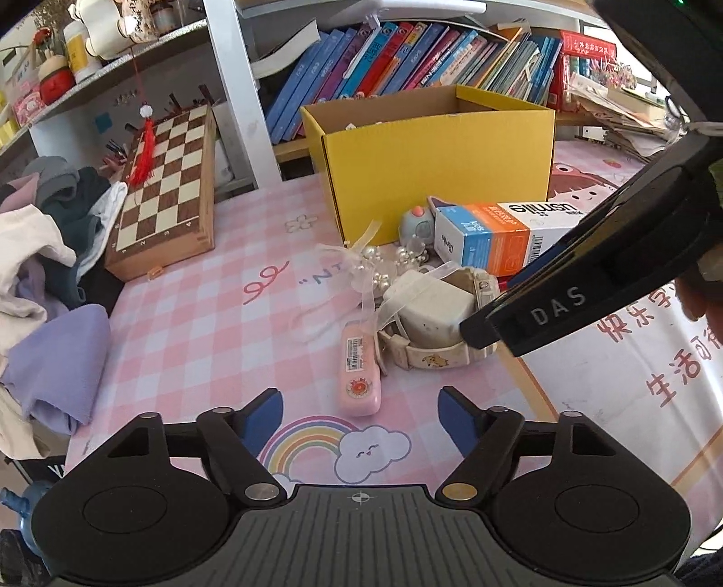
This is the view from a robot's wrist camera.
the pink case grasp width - 2.3 cm.
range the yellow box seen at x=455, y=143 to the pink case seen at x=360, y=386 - 22.0 cm.
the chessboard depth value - 33.8 cm.
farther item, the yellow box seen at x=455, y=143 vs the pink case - The yellow box.
